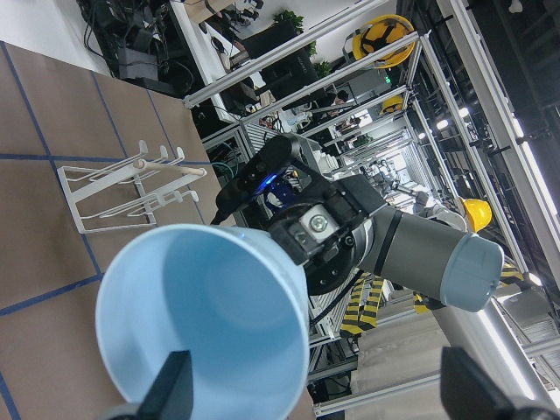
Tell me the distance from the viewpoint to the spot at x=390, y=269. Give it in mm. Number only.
405
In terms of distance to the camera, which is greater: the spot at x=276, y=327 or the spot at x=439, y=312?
spot at x=439, y=312
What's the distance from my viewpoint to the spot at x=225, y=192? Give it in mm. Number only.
352
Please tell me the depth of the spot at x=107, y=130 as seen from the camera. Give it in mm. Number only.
950
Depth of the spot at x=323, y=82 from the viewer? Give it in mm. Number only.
1985
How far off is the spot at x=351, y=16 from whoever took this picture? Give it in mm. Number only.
1307
